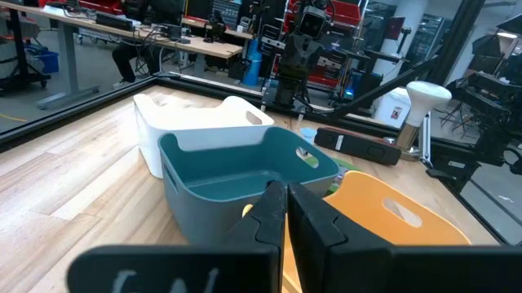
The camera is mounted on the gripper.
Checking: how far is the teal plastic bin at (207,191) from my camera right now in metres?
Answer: 0.361 m.
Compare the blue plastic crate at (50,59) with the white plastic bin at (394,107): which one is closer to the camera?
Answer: The blue plastic crate.
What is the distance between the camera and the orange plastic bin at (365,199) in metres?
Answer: 0.324 m.
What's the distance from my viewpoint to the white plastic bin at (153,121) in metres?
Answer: 0.339 m.
